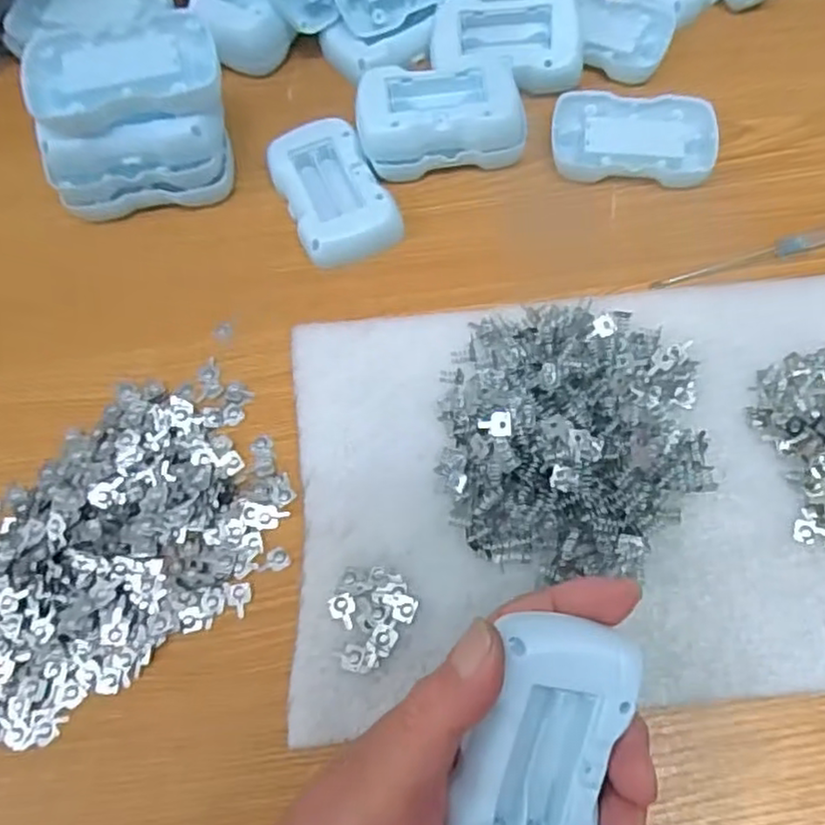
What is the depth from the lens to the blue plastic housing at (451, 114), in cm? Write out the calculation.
Opposite edges: (354, 118), (525, 118)
Physical size across the view ≈ 9.4 cm
Apparent size = 525 - 354 = 171 px
Focal length ≈ 690 px
Depth = focal length × physical size / apparent size = 690 × 9.4 / 171 = 37.9 cm
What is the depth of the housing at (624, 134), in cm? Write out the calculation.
Opposite edges: (550, 136), (719, 143)
Physical size across the view ≈ 9.4 cm
Apparent size = √((719 - 550)² + (143 - 136)²) = 169 px
Depth = focal length × physical size / apparent size = 690 × 9.4 / 169 = 38.4 cm
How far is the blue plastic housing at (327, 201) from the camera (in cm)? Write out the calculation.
Opposite edges: (304, 123), (365, 258)
Physical size across the view ≈ 7.9 cm
Apparent size = √((365 - 304)² + (258 - 123)²) = 148 px
Depth = focal length × physical size / apparent size = 690 × 7.9 / 148 = 36.8 cm
